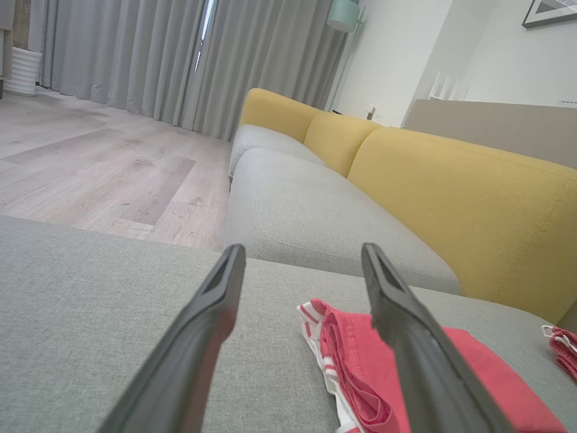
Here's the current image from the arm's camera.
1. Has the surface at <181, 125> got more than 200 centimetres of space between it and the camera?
Yes
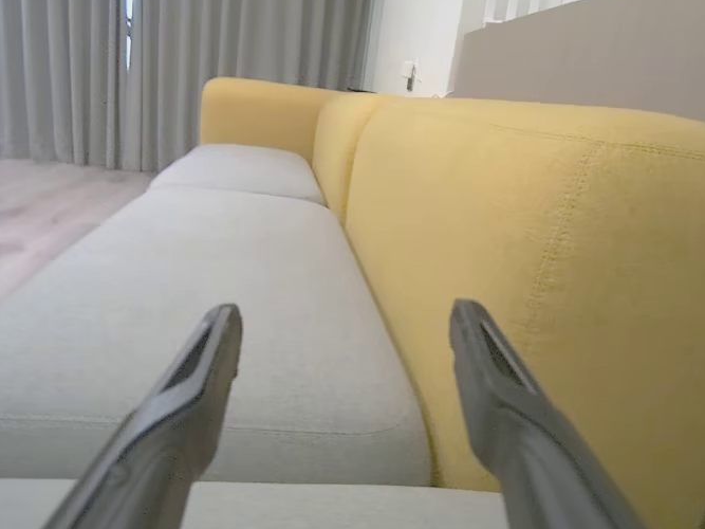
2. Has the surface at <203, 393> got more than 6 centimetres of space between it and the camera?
Yes
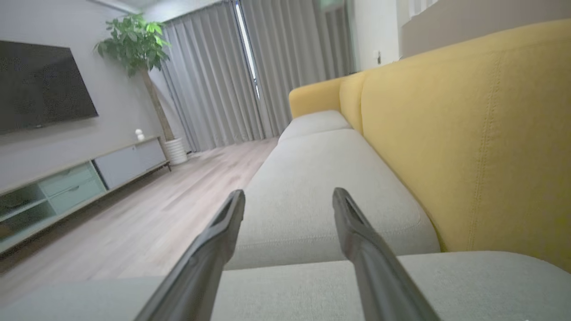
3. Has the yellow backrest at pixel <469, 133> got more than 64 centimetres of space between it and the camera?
No
